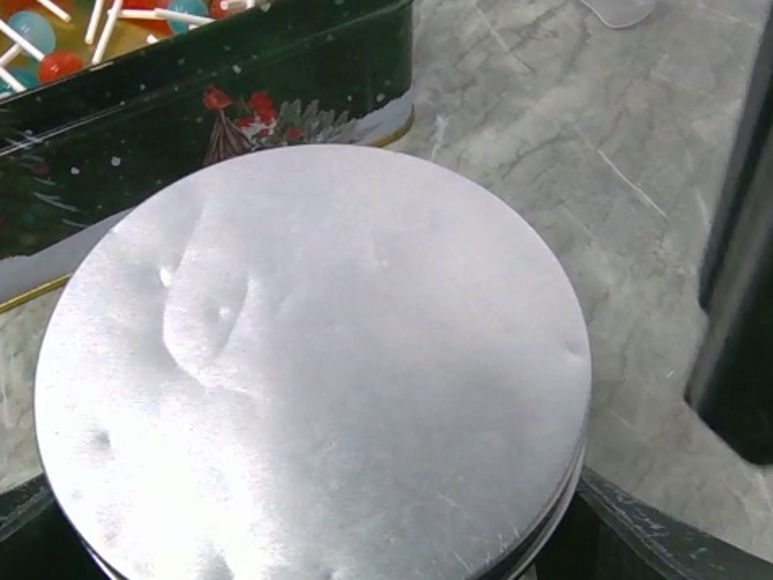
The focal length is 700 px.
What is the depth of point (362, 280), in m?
0.107
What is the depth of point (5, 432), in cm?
17.2
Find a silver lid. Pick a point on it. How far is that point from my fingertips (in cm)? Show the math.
Where the fingertips would meet: pixel (338, 455), depth ≈ 14.9 cm
Silver lid: pixel (314, 380), depth ≈ 9.9 cm
Forward = object depth - fingertip depth = 9.9 - 14.9 = -5.0 cm
Right of the fingertips ≈ -0.1 cm
Down from the fingertips ≈ -1.6 cm
Distance = √(forward² + right² + down²) = √((-5.0)² + (-0.1)² + (-1.6)²) = 5.3 cm
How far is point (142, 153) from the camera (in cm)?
17.6
